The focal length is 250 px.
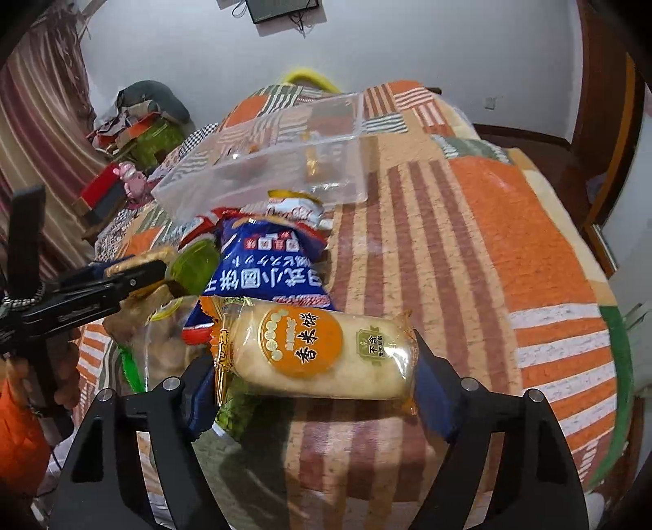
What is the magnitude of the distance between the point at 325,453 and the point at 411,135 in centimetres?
35.1

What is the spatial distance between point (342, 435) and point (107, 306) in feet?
0.530

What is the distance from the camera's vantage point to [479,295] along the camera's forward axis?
0.442 feet

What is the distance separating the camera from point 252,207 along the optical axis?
10.14 inches

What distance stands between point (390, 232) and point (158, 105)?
1916 mm

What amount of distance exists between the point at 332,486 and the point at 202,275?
0.177 m

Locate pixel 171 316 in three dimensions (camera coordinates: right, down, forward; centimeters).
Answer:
(-9.1, 2.8, 13.6)

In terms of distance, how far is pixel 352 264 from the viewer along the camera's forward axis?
0.186 meters

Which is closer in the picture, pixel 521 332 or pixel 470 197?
pixel 521 332

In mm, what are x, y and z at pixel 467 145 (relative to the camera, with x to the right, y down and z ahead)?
(176, -149, 235)

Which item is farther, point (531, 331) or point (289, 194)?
point (289, 194)

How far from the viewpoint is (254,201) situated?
0.250 metres

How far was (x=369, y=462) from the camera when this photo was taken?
3.61 inches

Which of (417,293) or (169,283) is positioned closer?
(417,293)

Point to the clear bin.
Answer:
(261,162)

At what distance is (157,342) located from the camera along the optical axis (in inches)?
4.86

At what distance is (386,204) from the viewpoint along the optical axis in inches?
8.54

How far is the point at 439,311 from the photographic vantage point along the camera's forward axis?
0.136 meters
